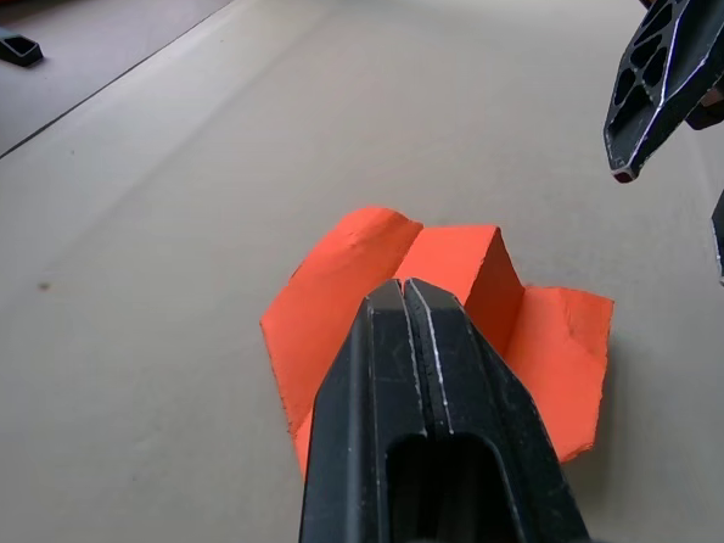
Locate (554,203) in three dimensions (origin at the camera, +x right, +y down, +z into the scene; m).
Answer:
(0.100, -0.035, 0.248)

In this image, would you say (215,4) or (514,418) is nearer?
(514,418)

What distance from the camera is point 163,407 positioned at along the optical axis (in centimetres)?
15.7

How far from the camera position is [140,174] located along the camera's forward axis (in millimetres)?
222

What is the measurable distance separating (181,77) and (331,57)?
0.097m

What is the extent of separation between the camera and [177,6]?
32.2cm

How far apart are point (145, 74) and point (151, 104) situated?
0.028 m

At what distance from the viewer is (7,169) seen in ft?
0.691

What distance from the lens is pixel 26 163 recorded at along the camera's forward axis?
21.4 cm

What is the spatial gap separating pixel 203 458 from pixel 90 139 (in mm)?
169

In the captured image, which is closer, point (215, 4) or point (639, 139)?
point (639, 139)

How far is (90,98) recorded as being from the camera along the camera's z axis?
0.821 ft

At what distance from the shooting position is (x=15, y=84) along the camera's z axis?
245mm

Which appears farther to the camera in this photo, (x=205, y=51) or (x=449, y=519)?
(x=205, y=51)

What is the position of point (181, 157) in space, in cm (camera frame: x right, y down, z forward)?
(-8.8, -5.6, 23.4)

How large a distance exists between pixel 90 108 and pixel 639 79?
9.74 inches

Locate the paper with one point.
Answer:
[341, 294]

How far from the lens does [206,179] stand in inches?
8.92
